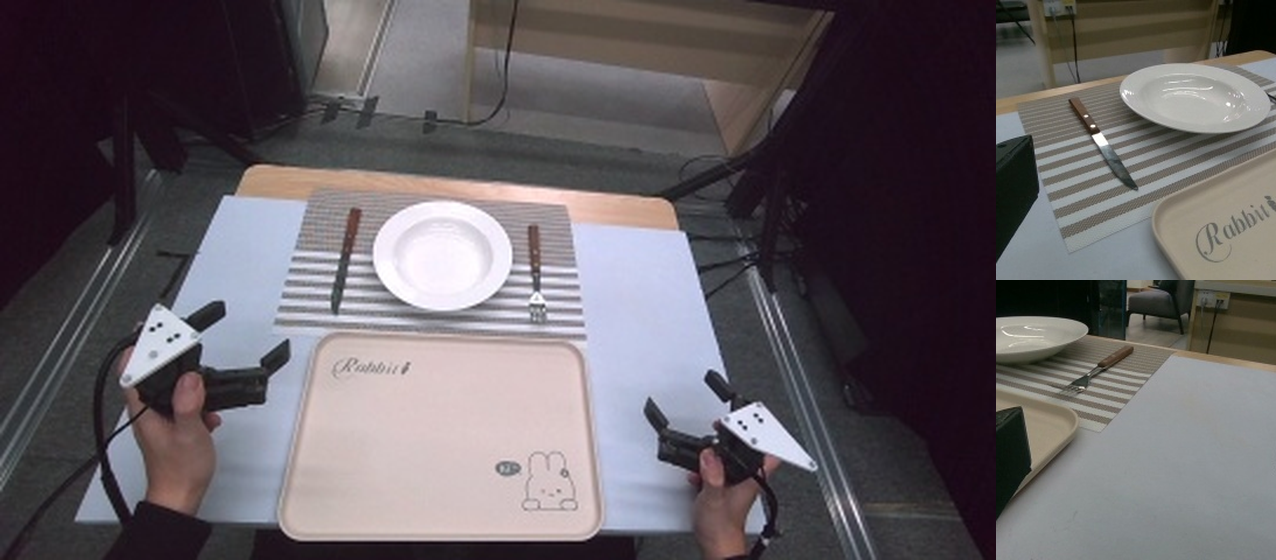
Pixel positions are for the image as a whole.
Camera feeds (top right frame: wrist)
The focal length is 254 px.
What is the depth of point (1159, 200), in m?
0.251
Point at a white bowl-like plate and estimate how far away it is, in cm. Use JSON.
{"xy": [1193, 97], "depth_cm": 41.4}
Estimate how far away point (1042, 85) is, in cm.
209.6
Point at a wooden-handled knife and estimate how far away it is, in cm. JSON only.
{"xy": [1101, 141], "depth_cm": 32.0}
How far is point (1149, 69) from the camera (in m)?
0.433
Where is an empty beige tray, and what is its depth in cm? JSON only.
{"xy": [1261, 233], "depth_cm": 22.2}
